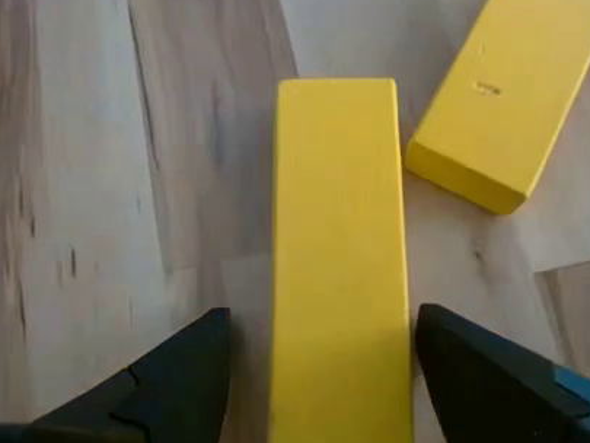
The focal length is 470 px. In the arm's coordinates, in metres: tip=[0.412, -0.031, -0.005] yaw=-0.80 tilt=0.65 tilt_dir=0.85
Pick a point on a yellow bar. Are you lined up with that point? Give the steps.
Yellow bar: pixel (340, 273)
Spot straight below the gripper: (332, 324)
Error right in the picture ≈ 0.001 m
Error up in the picture ≈ 0.009 m
Picture right, in the arm's axes = (cos(yaw), sin(yaw)) = (cos(-0.80), sin(-0.80)) = (0.697, -0.717)
Picture up, in the arm's axes = (-sin(yaw), cos(yaw)) = (0.717, 0.697)
Move = error right × picture right + error up × picture up = 0.001 × (0.697, -0.717) + 0.009 × (0.717, 0.697) = (0.007, 0.006) m
New position = tip + move = (0.412, -0.031) + (0.007, 0.006) = (0.419, -0.025) m
Distance to move = √(0.007² + 0.006²) = 0.009 m
Lined up (within 0.02 m)? 0.009 < 0.02, so yes
